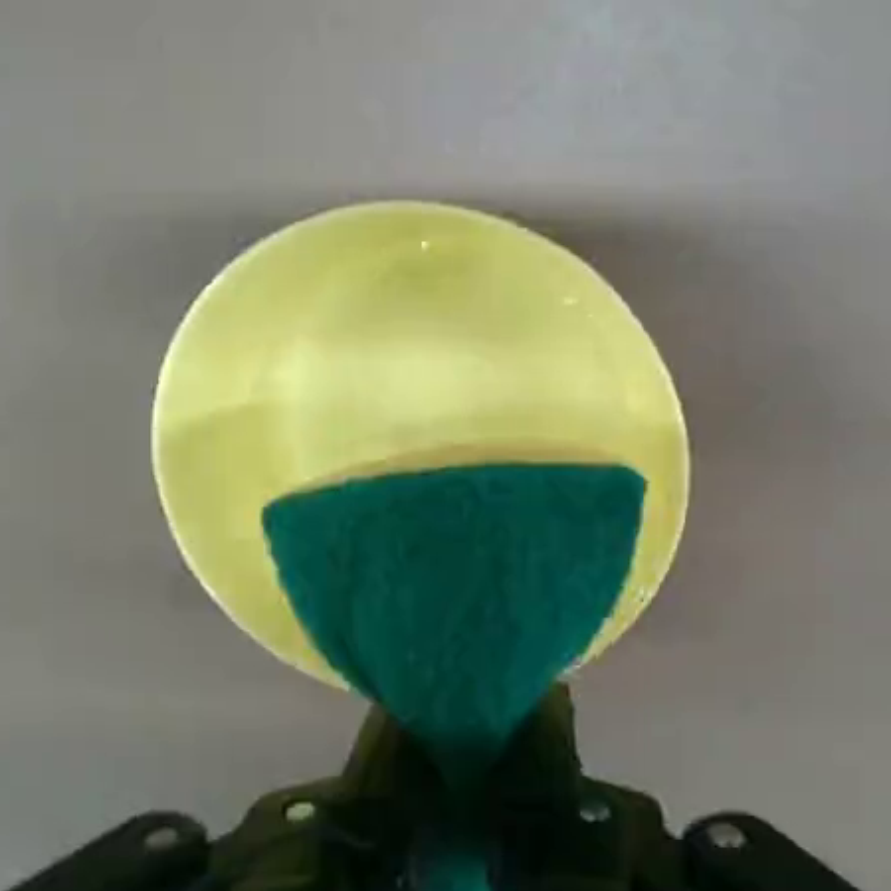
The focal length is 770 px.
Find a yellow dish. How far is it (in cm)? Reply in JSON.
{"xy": [387, 335], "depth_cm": 19.4}
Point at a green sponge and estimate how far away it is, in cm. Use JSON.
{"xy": [448, 589], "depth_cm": 12.5}
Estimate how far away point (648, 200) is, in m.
0.19
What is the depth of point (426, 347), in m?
0.20
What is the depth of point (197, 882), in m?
0.09
